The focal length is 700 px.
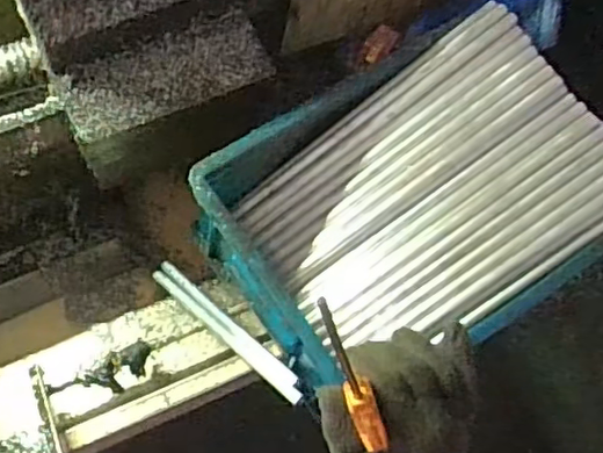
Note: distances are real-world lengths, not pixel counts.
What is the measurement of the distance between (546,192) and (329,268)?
0.203 m

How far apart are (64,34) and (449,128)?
1.174ft

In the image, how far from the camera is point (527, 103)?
67.7cm

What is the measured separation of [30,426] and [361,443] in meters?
0.307

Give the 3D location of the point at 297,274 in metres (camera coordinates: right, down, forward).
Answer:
(-0.005, 0.047, 0.684)

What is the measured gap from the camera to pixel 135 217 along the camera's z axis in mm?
803

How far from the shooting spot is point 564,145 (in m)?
0.664

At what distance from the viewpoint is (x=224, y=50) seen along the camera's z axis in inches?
26.09

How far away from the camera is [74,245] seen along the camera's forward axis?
787mm

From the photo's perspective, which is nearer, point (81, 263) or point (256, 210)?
point (256, 210)

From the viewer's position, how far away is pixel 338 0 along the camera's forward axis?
0.806 metres

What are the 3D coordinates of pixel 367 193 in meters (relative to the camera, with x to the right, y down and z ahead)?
(0.061, -0.030, 0.679)

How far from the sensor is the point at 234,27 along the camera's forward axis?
672mm

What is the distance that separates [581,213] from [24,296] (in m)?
0.585

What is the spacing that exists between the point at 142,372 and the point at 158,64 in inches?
12.02

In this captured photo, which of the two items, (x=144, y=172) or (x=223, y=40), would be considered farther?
(x=144, y=172)

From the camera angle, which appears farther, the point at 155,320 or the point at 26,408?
the point at 155,320

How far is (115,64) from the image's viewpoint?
0.637m

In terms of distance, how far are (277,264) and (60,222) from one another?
27.6 centimetres

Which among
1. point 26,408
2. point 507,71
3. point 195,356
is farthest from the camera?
point 195,356

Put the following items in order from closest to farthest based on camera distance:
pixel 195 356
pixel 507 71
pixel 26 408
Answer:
pixel 26 408 < pixel 507 71 < pixel 195 356

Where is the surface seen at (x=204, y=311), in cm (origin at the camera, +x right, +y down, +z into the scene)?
(-10.0, 8.8, 71.3)

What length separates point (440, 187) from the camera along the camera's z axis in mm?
678
